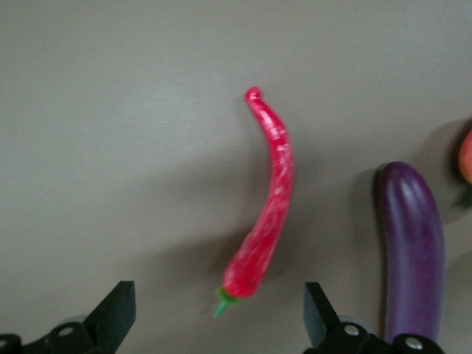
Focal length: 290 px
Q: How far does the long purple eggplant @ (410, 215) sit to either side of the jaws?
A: right 138 mm
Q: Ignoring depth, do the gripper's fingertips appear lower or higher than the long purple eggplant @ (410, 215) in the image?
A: lower
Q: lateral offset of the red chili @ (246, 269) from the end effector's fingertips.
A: right 16 mm
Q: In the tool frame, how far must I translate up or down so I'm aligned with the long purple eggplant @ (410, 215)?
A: up 31 mm
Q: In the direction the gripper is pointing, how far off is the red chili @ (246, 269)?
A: 43 mm
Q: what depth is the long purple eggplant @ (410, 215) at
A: 211 mm
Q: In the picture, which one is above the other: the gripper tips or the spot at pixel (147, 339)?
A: the gripper tips
